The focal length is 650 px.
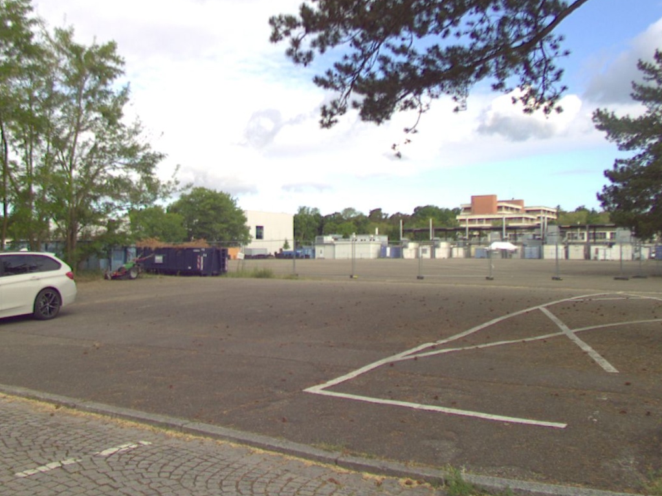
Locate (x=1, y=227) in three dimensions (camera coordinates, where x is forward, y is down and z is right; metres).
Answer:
(21.98, -0.70, -11.92)

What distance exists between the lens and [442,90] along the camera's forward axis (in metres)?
13.4

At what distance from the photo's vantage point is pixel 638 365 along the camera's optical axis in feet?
27.0

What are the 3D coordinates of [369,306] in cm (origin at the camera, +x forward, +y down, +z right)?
(1513, 129, 82)

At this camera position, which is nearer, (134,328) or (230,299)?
(134,328)

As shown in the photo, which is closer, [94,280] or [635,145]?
[94,280]

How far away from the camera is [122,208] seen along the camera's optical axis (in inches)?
996

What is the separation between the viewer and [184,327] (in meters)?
11.9

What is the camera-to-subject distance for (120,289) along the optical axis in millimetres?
21294

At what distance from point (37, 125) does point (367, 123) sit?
11669 millimetres

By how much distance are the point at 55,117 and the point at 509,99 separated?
1556 cm

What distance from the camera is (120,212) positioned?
2578 centimetres

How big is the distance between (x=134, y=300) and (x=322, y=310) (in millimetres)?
5800

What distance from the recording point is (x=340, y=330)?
11.4m

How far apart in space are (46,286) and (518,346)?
8.96 meters

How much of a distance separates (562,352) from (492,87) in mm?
7570

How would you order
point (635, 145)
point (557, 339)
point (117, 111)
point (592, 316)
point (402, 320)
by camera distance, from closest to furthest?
point (557, 339) < point (402, 320) < point (592, 316) < point (117, 111) < point (635, 145)

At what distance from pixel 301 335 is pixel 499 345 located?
3.04 m

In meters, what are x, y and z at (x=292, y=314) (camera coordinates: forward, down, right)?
(13.50, 1.35, -0.83)

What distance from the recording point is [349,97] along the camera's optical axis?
11746mm

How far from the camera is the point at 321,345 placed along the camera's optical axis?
9.92m

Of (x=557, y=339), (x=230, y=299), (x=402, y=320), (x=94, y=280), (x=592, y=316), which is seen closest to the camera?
(x=557, y=339)

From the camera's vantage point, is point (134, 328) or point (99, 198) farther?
point (99, 198)
